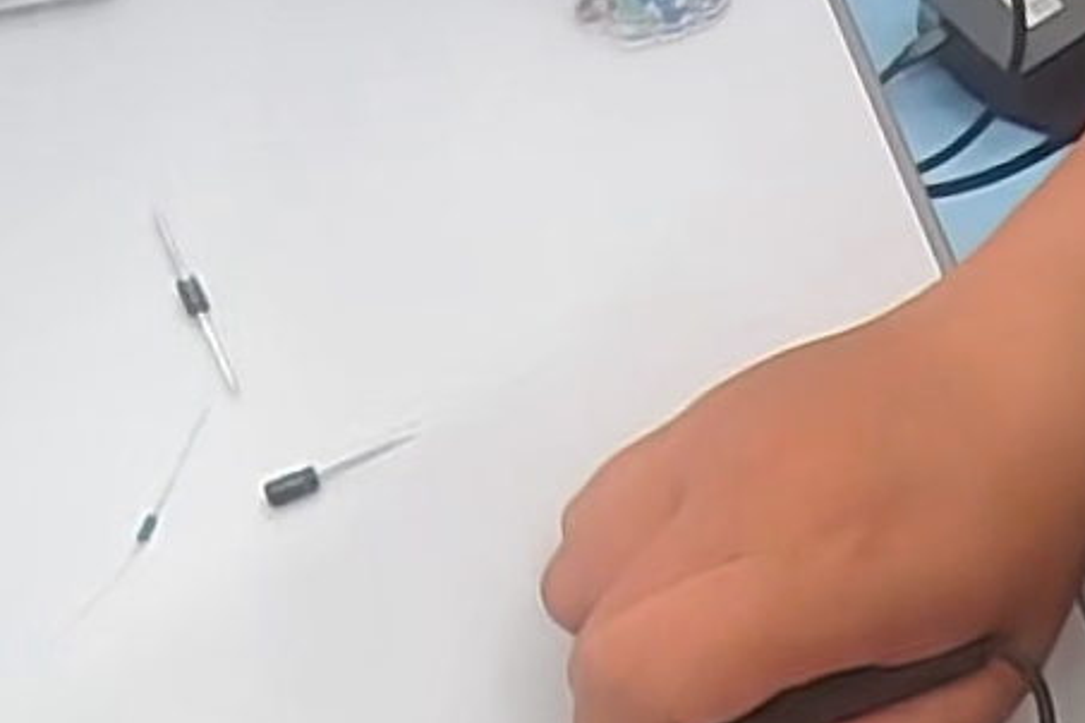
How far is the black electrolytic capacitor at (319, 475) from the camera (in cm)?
31.6
